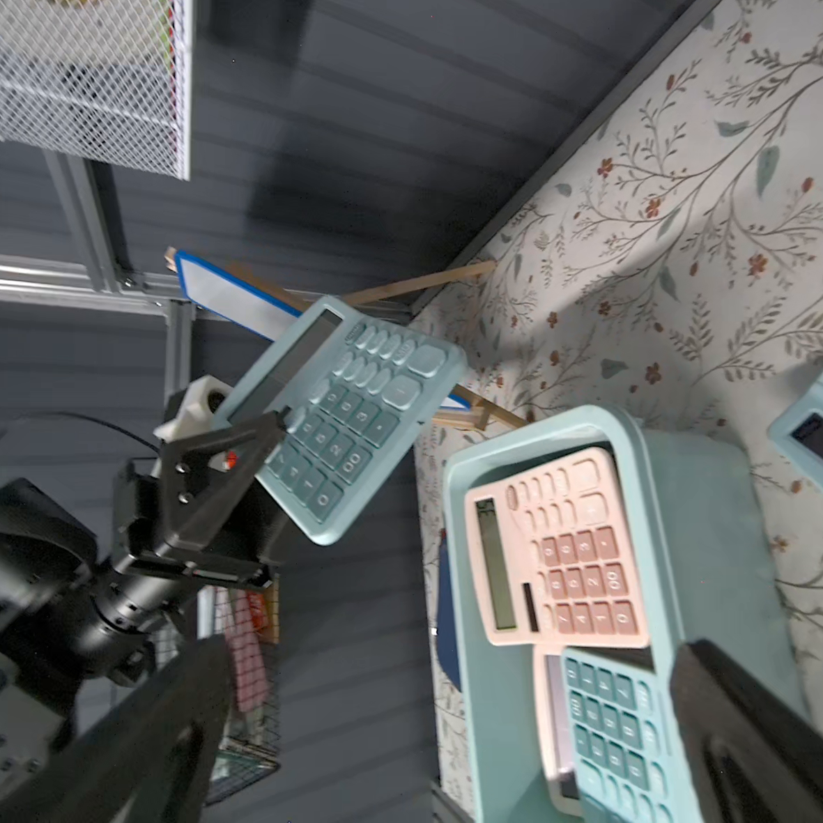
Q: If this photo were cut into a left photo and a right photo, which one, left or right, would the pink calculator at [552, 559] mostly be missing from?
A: left
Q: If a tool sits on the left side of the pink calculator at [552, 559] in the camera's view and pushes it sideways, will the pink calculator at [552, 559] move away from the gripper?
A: yes
